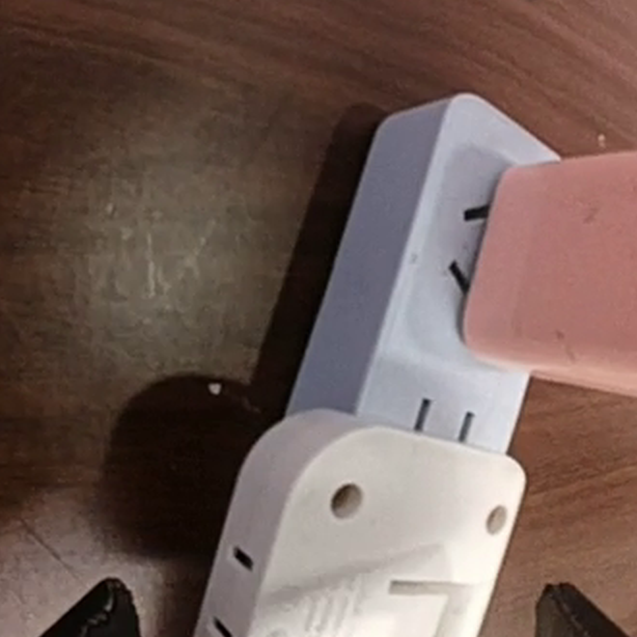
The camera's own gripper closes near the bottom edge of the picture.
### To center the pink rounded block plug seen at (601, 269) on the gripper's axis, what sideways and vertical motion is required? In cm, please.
right by 4.2 / up by 4.8

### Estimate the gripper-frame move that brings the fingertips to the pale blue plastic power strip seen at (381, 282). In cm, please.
right by 0.8 / up by 3.7 / forward by 4.7

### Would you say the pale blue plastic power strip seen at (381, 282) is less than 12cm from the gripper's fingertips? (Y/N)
Y

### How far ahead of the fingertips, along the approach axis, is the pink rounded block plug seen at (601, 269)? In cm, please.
2.8

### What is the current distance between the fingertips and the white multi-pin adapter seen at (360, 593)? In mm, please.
6

